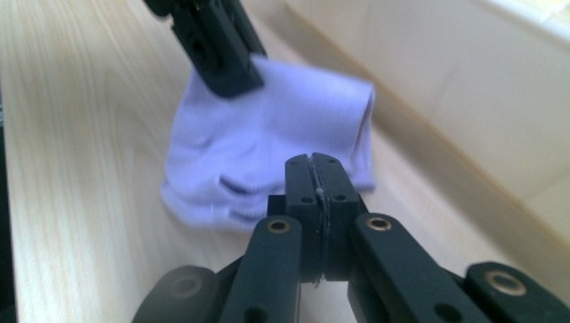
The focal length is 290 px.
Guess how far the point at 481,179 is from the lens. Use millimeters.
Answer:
Close to 147 millimetres.
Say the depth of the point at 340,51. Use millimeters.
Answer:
About 203 millimetres from the camera.
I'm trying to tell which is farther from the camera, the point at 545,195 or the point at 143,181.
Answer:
I think the point at 143,181.
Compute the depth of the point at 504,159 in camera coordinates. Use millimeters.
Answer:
It's roughly 129 millimetres from the lens.
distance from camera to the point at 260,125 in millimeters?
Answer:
I'd estimate 134 millimetres.
